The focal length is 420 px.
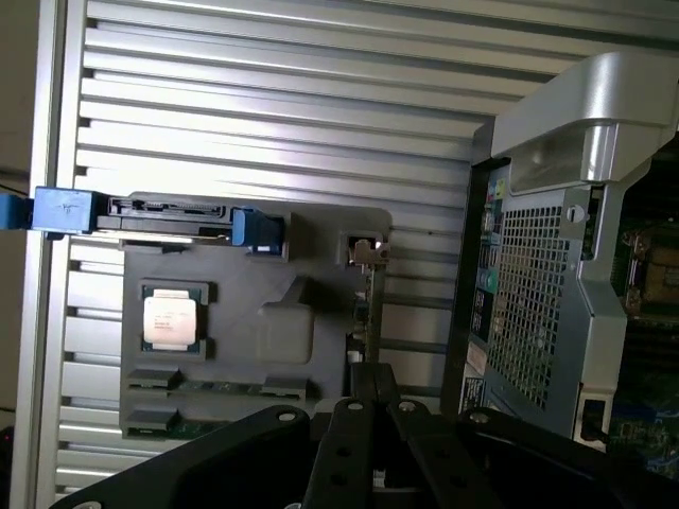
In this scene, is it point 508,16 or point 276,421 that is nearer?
point 276,421

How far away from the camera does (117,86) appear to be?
1.134ft

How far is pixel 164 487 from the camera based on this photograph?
0.247ft

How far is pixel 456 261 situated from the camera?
359 millimetres

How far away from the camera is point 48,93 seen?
34.4 centimetres

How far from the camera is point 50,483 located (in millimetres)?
367

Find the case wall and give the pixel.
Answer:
[536,276]

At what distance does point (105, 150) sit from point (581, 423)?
1.272 feet

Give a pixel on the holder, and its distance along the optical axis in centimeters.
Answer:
(288, 330), 21.1 centimeters

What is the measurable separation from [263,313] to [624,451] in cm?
34.5

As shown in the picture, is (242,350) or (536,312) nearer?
(536,312)

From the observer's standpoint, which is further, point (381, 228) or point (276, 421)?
point (381, 228)

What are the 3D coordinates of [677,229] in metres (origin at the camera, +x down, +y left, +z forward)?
(-0.024, -0.278, 0.339)

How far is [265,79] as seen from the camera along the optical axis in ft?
1.137

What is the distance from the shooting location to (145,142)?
34.9 centimetres

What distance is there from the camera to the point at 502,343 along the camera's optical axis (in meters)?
0.284

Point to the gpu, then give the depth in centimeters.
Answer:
(366, 302), 29.0 centimeters

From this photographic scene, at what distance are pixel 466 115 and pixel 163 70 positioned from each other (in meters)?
0.256

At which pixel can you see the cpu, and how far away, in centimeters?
[175, 319], 33.6 centimeters

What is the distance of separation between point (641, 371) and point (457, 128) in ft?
0.839

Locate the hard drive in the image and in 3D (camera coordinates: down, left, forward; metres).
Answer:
(158, 213), at (-0.022, 0.085, 0.196)

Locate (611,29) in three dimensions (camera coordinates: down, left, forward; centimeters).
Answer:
(-19.2, -22.7, 34.4)
